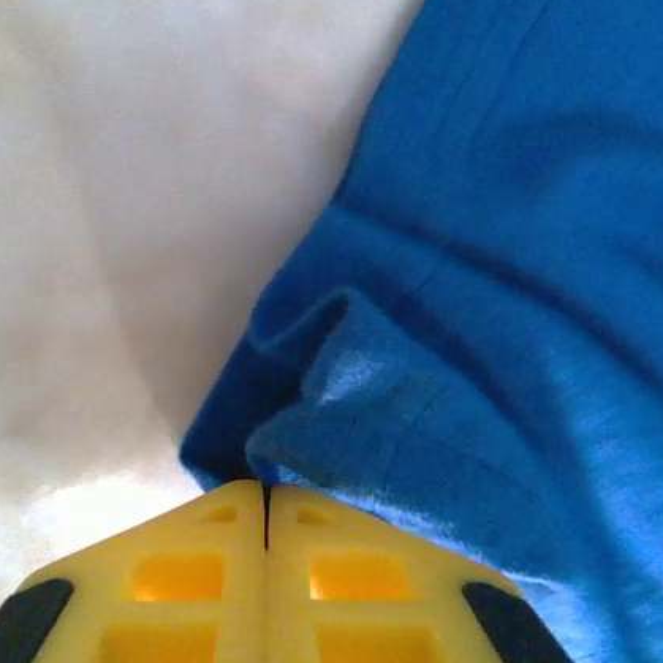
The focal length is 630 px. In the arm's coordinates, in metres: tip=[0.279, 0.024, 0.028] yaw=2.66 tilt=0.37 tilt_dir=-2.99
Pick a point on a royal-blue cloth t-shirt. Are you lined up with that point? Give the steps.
Royal-blue cloth t-shirt: at (557, 253)
Going straight down, the gripper lands at: (244, 474)
Gap right in the picture ≈ 0.059 m
Gap up in the picture ≈ 0.036 m
Picture right, in the arm's axes = (cos(yaw), sin(yaw)) = (cos(2.66), sin(2.66)) = (-0.886, 0.463)
Picture up, in the arm's axes = (-sin(yaw), cos(yaw)) = (-0.463, -0.886)
Move = gap right × picture right + gap up × picture up = 0.059 × (-0.886, 0.463) + 0.036 × (-0.463, -0.886) = (-0.069, -0.005) m
New position = tip + move = (0.279, 0.024) + (-0.069, -0.005) = (0.210, 0.019) m
Distance to move = √((-0.069)² + (-0.005)²) = 0.069 m
Lined up (within 0.02 m)? 0.069 ≥ 0.02, so no
